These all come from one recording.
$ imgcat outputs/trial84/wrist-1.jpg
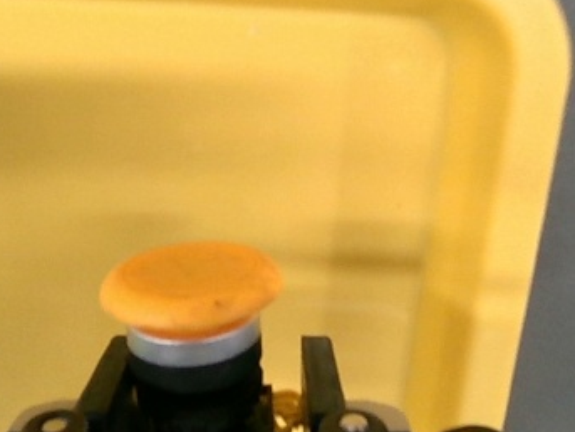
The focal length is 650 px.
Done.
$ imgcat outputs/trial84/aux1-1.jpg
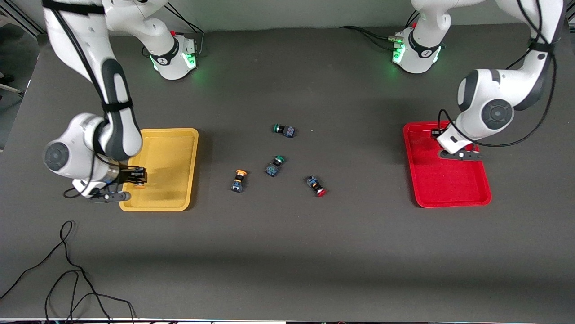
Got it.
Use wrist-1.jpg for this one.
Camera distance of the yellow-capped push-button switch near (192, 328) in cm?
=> 12.4
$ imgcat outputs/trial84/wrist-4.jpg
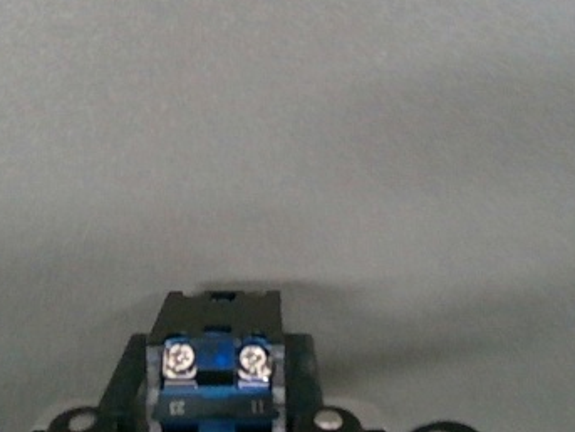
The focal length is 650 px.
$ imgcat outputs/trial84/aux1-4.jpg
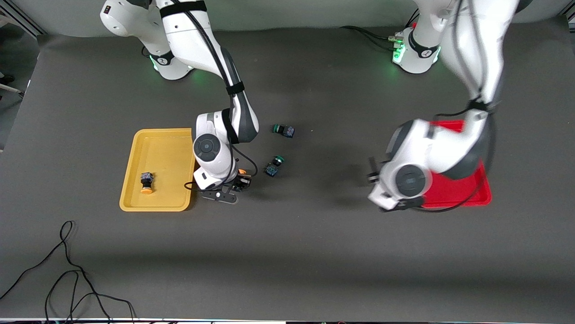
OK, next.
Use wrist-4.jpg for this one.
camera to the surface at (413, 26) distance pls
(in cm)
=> 16.8
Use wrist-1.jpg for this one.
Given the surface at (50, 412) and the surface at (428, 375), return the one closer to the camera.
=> surface at (50, 412)
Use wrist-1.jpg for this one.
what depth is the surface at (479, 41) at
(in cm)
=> 17.8
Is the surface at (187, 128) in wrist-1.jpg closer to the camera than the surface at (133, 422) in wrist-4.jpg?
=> no
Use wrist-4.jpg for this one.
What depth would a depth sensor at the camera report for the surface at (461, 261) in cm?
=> 18.5
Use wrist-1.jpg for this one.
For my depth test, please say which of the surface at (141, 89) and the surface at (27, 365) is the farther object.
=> surface at (27, 365)
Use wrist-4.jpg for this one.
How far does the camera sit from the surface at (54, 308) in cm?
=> 18.2
